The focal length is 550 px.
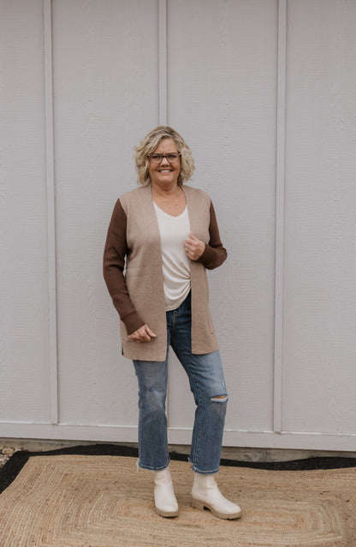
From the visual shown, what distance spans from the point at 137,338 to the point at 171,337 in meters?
0.23

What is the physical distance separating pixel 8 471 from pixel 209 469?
4.08 feet

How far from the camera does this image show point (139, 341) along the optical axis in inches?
97.8

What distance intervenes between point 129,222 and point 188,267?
34cm

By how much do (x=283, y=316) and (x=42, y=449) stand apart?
5.56ft

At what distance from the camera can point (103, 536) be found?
8.17 feet

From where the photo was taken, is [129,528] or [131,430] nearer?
[129,528]

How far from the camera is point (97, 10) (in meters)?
3.15

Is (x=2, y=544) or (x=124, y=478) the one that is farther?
(x=124, y=478)

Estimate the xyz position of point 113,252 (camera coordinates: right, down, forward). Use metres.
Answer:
(-0.29, -0.10, 2.51)

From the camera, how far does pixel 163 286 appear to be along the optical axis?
2.48 meters

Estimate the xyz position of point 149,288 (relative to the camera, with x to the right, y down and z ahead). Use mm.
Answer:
(-129, 66, 2484)

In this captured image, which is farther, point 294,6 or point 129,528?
point 294,6

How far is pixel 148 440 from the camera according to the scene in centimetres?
259

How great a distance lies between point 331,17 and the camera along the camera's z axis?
9.96ft

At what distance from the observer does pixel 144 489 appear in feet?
9.67

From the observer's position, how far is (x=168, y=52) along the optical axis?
10.3ft

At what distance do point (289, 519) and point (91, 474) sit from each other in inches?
43.9

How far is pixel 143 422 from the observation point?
2.58m

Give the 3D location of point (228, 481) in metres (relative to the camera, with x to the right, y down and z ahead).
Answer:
(0.28, 1.15, 3.04)

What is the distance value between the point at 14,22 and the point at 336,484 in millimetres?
3181
